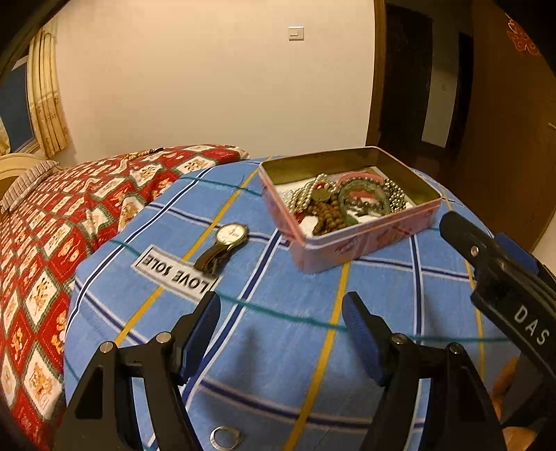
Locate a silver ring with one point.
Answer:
[225,437]

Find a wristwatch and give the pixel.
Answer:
(226, 243)

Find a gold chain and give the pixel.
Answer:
[142,153]

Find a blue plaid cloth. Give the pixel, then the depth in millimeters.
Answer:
(278, 347), 151 millimeters

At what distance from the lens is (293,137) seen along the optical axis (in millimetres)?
1274

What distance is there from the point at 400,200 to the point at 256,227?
0.190 metres

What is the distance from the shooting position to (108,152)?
1.568 metres

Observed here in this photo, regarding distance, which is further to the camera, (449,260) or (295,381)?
(449,260)

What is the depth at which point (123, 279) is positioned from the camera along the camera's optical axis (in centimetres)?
17.8

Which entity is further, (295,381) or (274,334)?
(274,334)

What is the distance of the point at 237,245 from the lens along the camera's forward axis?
0.230 metres

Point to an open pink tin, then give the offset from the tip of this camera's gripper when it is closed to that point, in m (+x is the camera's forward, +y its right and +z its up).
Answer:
(365, 239), offset (0.065, 0.082, 0.034)

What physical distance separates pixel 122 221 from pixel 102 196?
15.1 centimetres

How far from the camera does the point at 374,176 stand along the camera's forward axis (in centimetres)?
29.5

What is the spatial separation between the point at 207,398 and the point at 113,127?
7.549 feet

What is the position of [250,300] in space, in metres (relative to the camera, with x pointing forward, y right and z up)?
(0.182, -0.026, -0.054)

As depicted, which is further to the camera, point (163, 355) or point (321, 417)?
point (321, 417)

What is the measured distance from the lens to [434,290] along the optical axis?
0.173 meters

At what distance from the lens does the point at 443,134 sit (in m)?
2.108

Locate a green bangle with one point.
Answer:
(348, 201)

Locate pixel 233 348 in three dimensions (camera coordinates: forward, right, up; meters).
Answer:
(0.148, -0.036, -0.085)

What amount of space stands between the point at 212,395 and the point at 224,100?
4.891ft

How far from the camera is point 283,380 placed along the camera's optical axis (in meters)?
0.131
